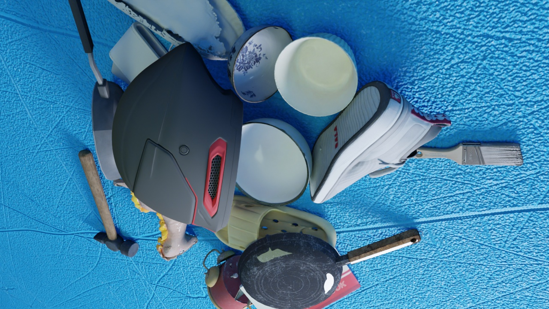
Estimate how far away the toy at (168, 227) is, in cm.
83.5
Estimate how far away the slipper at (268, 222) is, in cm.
75.7
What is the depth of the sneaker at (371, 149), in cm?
59.8
